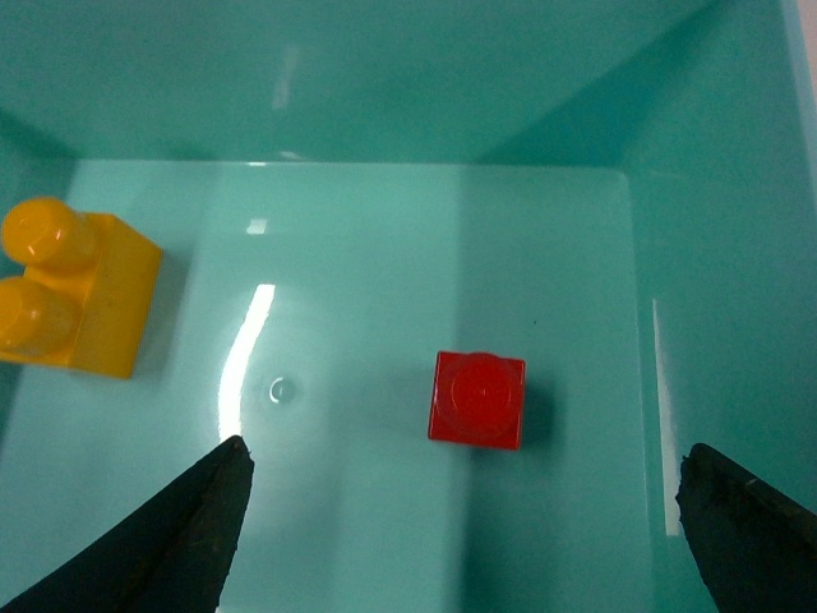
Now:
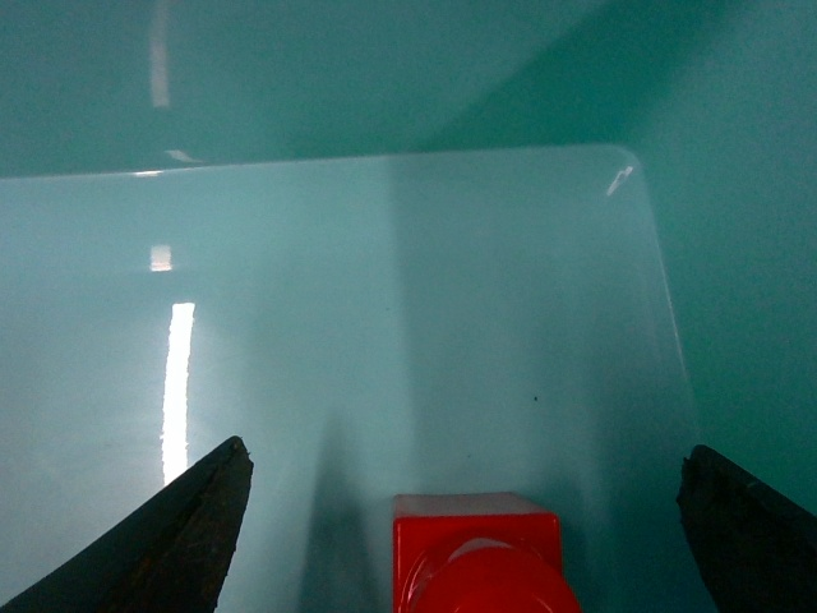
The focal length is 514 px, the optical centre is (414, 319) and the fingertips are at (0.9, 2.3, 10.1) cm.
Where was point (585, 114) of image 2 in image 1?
[591, 148]
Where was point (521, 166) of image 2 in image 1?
[548, 178]
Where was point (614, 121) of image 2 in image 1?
[611, 154]
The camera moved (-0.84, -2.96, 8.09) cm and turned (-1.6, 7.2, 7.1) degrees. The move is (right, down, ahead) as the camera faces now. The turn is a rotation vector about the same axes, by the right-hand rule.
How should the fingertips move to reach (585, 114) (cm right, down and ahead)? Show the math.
Same point in image 1: (591, 148)
Lens distortion: small
Without the rotation = (591, 148) rotated by (1.6, -7.2, -7.1) degrees = (500, 121)
Shift in x = 500 - 585 = -85 px
Pixels from centre = 500 - 414 = 86 px
Depth = (focal length * move right - pixels from centre * move ahead) / shift = (514 * (-0.84) - 86 * 8.09) / (-85) = (-431.76 - 695.74) / (-85) = -1127.5 / (-85) = 13.3 cm
Right of the camera = (x - centre x) * depth / focal length = (585 - 414) * 13.3 / 514 = 4.4 cm
Down from the camera = (y - centre y) * depth / focal length = (114 - 319) * 13.3 / 514 = -5.3 cm
From the fingertips = (right, down, depth) - fingertips = (4.4, -5.3, 13.3) - (0.9, 2.3, 10.1) = (3.5, -7.6, 3.2) cm
Between the fingers? no
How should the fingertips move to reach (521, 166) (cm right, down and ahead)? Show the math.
Same point in image 1: (548, 178)
Lens distortion: small
Without the rotation = (548, 178) rotated by (1.6, -7.2, -7.1) degrees = (463, 154)
Shift in x = 463 - 521 = -58 px
Pixels from centre = 463 - 414 = 49 px
Depth = (focal length * move right - pixels from centre * move ahead) / shift = (514 * (-0.84) - 49 * 8.09) / (-58) = (-431.76 - 396.41) / (-58) = -828.17 / (-58) = 14.3 cm
Right of the camera = (x - centre x) * depth / focal length = (521 - 414) * 14.3 / 514 = 3.0 cm
Down from the camera = (y - centre y) * depth / focal length = (166 - 319) * 14.3 / 514 = -4.3 cm
From the fingertips = (right, down, depth) - fingertips = (3.0, -4.3, 14.3) - (0.9, 2.3, 10.1) = (2.1, -6.6, 4.2) cm
Between the fingers? no
